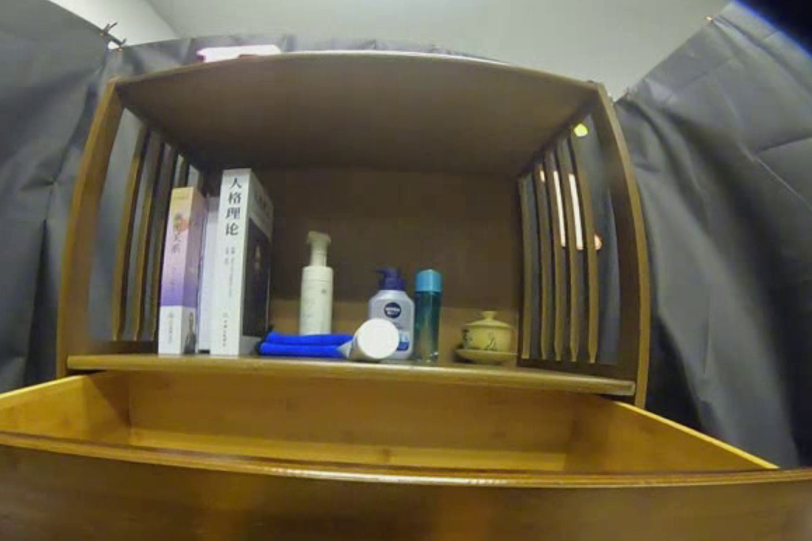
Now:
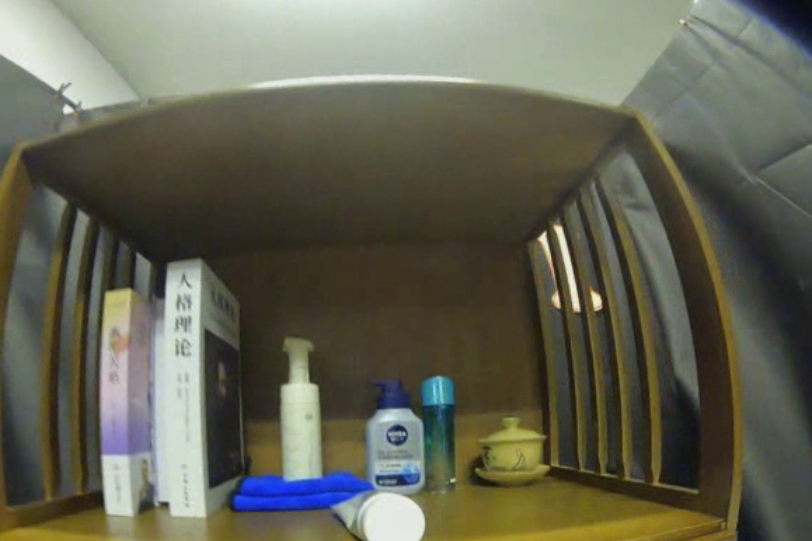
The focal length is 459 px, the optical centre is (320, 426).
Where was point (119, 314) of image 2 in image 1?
[183, 204]
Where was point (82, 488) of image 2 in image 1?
[139, 335]
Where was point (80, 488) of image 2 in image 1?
[138, 335]
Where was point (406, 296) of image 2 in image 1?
[411, 210]
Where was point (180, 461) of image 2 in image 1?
[222, 311]
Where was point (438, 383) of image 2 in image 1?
[430, 274]
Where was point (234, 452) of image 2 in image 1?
[262, 317]
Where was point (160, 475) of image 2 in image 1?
[203, 326]
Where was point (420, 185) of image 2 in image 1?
[426, 125]
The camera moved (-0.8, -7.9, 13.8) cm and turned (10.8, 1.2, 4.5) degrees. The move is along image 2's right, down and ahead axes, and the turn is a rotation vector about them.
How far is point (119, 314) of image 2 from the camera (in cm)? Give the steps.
Same point in image 1: (183, 204)
Lens distortion: too large to triangulate
Estimated depth ≈ 39.3 cm
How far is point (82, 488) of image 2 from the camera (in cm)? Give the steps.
Same point in image 1: (139, 335)
Lens distortion: too large to triangulate
Estimated depth ≈ 40.8 cm
